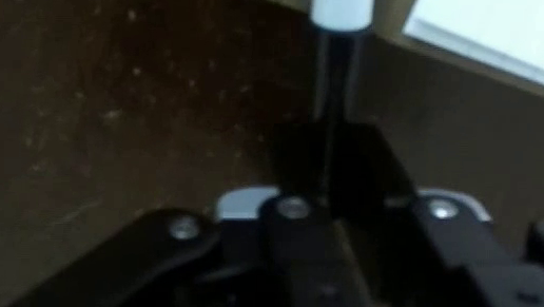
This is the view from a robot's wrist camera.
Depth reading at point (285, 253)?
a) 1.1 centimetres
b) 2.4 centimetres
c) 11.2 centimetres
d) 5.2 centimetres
c
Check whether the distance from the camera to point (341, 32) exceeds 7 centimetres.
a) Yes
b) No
a
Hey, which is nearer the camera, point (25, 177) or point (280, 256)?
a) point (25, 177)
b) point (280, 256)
b
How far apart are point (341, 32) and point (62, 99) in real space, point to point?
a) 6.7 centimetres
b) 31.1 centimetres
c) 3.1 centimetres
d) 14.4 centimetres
a
